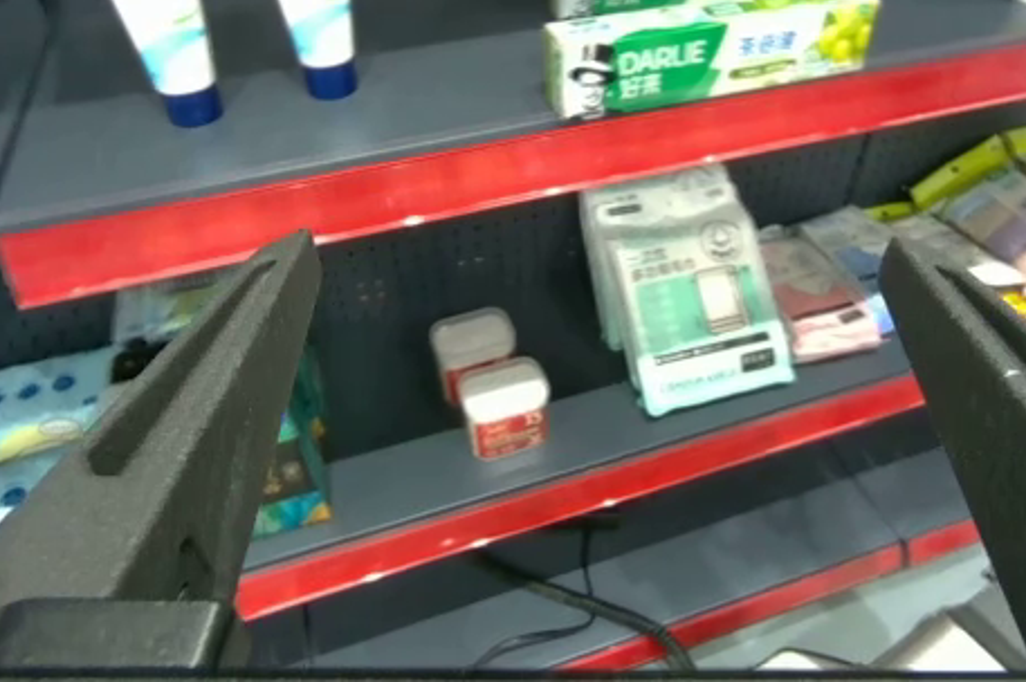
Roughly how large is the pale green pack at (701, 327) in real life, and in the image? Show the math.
Actual span ≈ 20.9 cm
Edges: (672, 216), (720, 398)
Apparent span = √((720 - 672)² + (398 - 216)²) = 188 px
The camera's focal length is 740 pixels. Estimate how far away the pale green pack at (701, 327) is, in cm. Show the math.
Depth = focal length × actual span / apparent span = 740 × 20.9 / 188 = 82.3 cm
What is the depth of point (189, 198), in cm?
42.3
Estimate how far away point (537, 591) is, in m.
1.060
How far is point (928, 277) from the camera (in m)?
0.117
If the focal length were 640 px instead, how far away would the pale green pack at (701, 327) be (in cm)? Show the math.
Depth = focal length × actual span / apparent span = 640 × 20.9 / 188 = 71.1 cm
